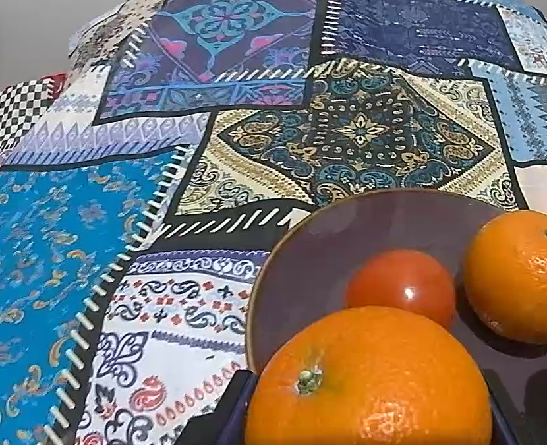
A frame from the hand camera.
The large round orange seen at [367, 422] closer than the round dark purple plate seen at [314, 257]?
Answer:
yes
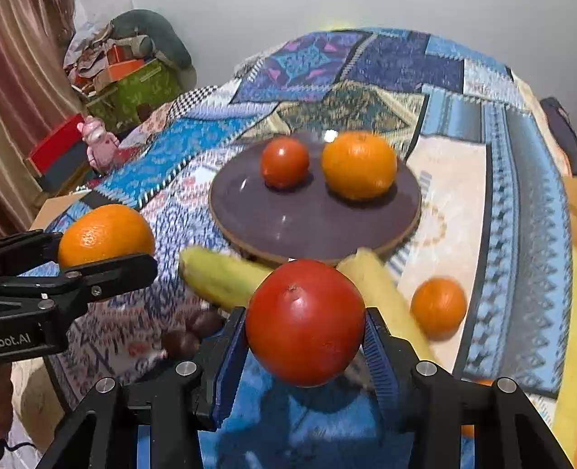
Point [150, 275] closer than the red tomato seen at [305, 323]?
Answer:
no
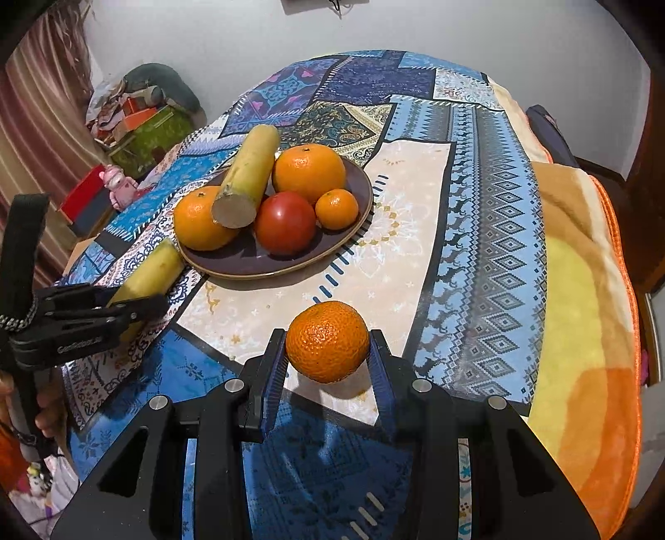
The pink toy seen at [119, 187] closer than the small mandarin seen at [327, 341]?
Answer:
no
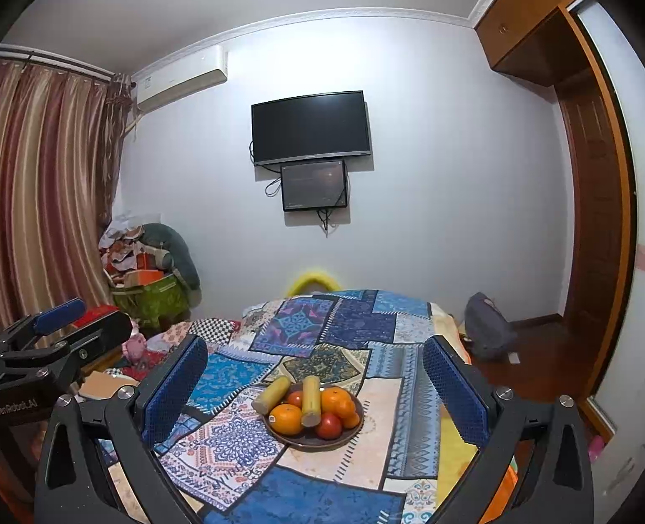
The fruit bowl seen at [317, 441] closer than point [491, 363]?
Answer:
yes
